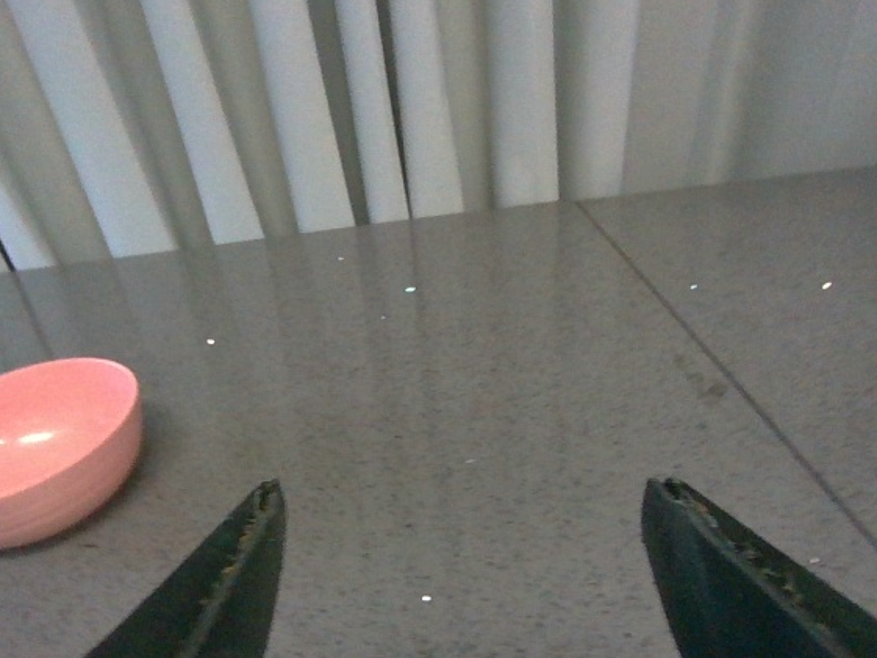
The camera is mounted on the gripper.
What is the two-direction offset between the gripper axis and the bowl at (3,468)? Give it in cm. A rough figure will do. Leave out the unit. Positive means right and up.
[-24, -18]

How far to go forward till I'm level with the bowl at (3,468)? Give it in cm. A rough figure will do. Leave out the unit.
21

